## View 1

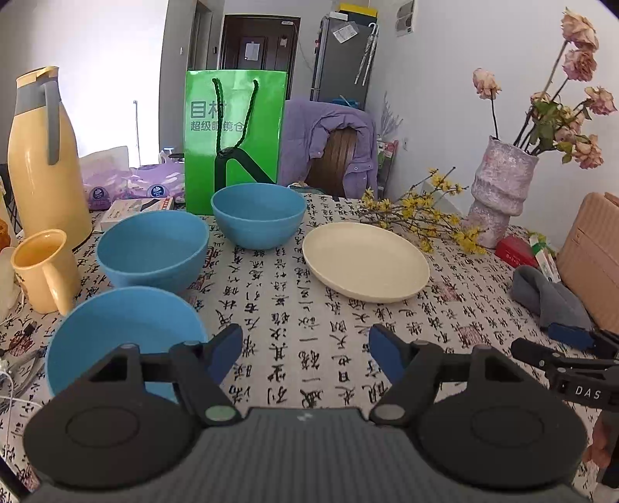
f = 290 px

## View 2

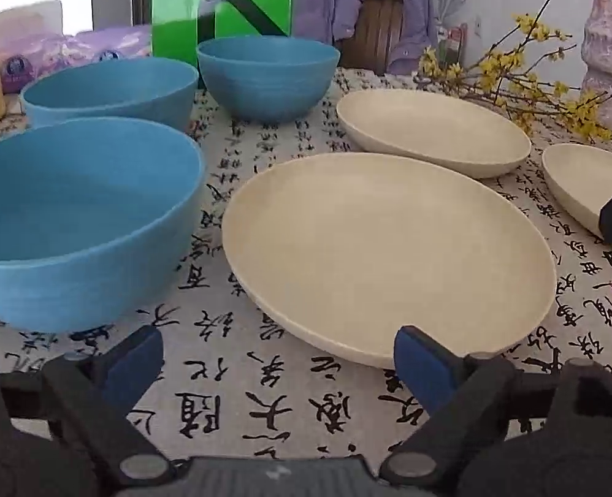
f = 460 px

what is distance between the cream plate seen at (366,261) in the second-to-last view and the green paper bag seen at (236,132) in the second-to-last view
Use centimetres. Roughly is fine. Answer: 29 cm.
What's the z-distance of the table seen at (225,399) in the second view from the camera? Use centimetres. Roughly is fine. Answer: 18 cm.
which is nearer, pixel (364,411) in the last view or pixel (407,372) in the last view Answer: Pixel (407,372) in the last view.
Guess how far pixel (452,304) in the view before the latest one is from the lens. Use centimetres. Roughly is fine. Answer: 37 cm.
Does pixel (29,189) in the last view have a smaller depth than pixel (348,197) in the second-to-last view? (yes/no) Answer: Yes.
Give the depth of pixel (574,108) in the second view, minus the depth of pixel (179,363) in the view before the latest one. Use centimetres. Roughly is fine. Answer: 40 cm.
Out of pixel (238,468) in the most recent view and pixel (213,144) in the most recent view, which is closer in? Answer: Pixel (238,468) in the most recent view.
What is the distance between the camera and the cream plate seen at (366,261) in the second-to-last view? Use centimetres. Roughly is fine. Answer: 44 cm.
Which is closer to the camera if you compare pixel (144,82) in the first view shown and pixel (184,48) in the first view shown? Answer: Pixel (144,82) in the first view shown.
